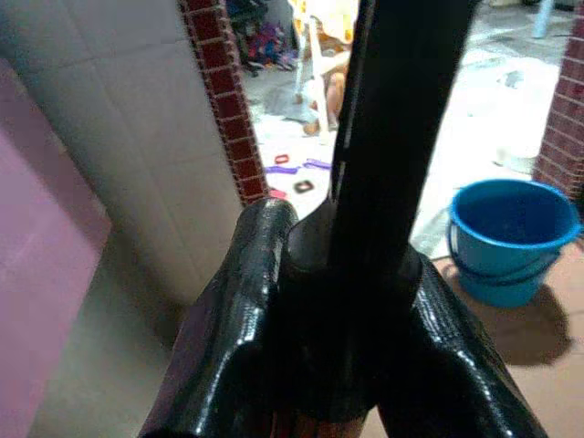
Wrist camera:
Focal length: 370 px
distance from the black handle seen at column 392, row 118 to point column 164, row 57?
30.1 inches

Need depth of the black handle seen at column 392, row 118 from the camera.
2.2 inches

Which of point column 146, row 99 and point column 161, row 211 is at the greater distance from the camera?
point column 161, row 211

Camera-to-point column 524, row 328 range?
35.8 inches

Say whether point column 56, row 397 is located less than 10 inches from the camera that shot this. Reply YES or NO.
NO

